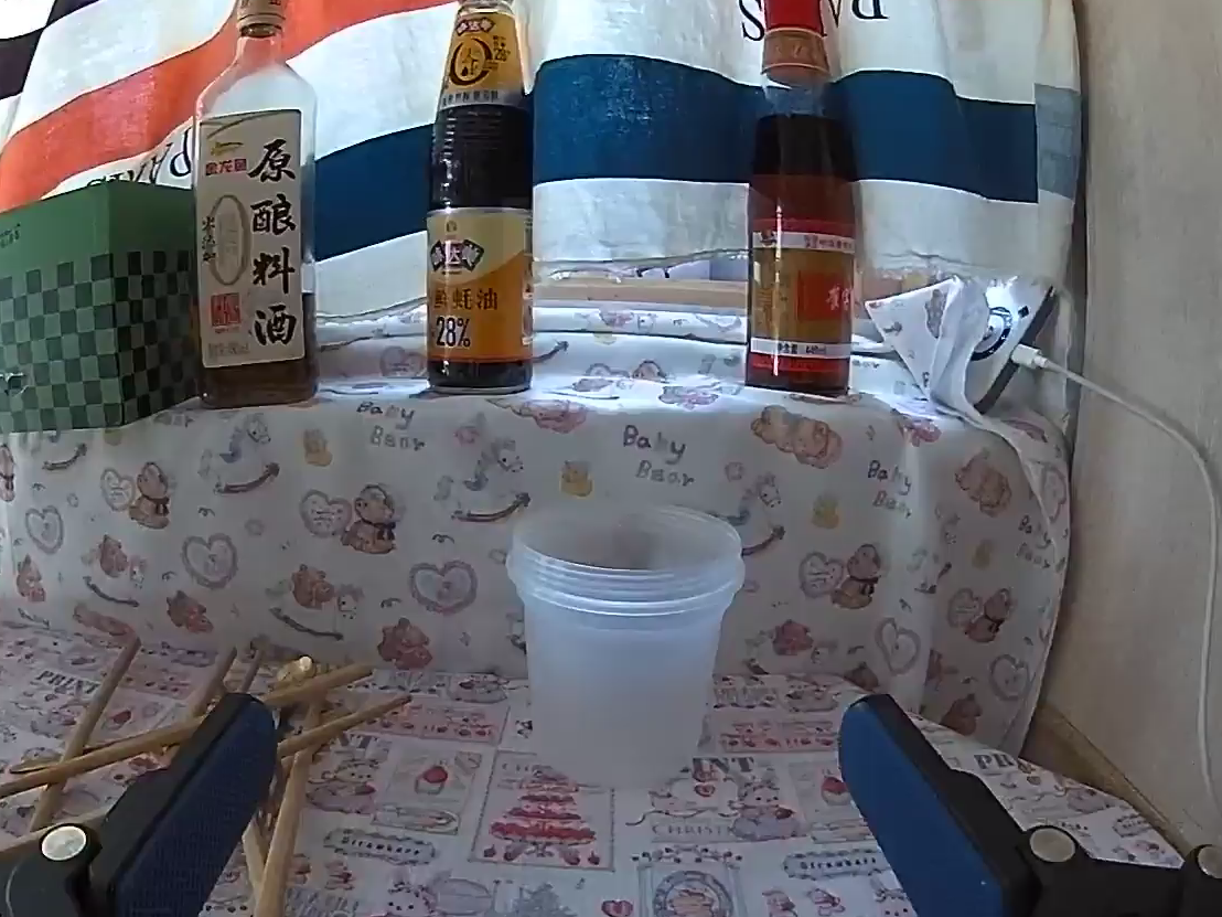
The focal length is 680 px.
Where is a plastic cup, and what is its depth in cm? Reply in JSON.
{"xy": [629, 597], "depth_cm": 24.2}
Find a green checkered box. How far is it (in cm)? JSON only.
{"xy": [60, 304], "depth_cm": 28.3}
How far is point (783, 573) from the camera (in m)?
0.35
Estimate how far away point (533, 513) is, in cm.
34.0
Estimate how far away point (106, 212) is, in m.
0.27
